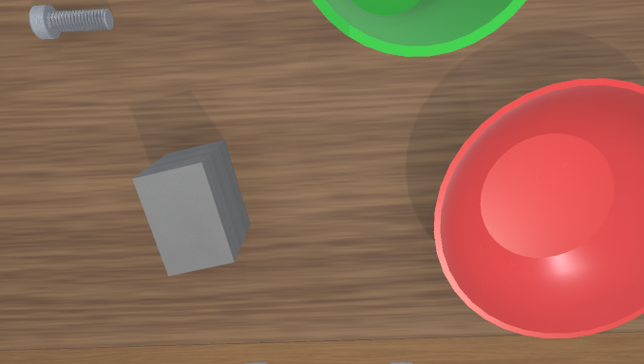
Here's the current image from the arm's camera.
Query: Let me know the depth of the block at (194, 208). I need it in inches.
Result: Approximately 9.1 in.
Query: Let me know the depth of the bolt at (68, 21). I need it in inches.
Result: Approximately 9.6 in.
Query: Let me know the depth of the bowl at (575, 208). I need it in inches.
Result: Approximately 10.7 in.
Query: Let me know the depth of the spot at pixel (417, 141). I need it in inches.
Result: Approximately 10.6 in.
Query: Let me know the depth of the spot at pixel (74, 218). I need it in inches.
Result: Approximately 11.3 in.
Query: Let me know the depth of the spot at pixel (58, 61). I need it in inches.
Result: Approximately 10.3 in.
